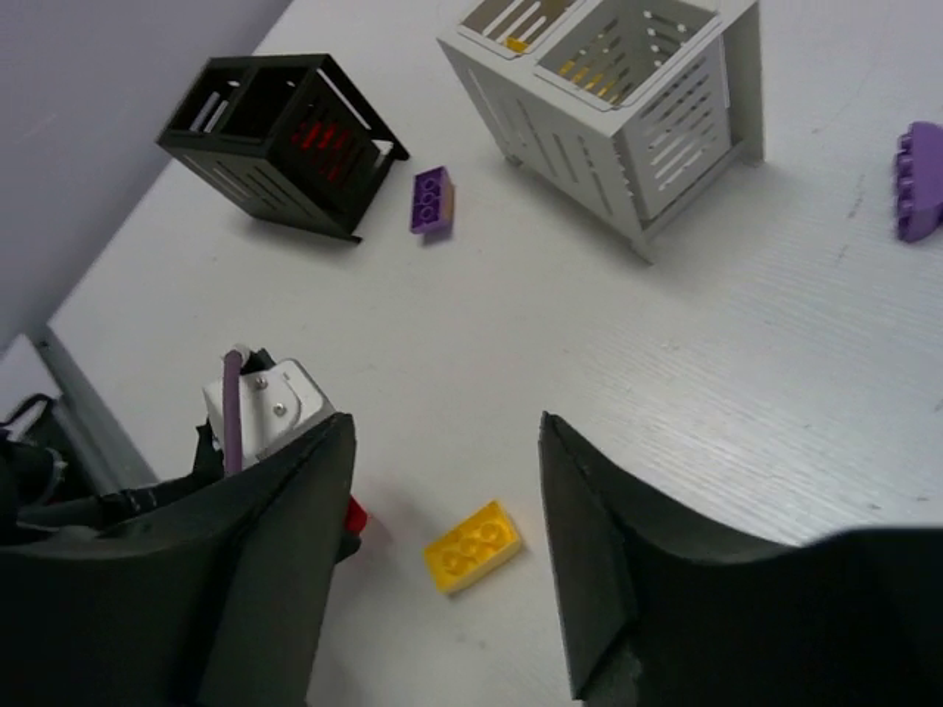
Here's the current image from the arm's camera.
- Could a small rightward step, from the camera's view, help line the gripper up with the purple lego at 921,143?
- yes
- In Hebrew reading order, which of the purple lego at 921,143 or the yellow brick at 482,541 would be read first?
- the purple lego
- If the image is read out row by row starting from the top, is the yellow brick at 482,541 reached before the purple lego at 921,143?
- no
- Does the left half of the photo contain less or more of the white container at 675,67 than the right half?
- less
- Measuring distance in pixels from the image's bottom edge, which of the yellow brick at 482,541 or the purple lego at 921,143 is closer?
- the yellow brick
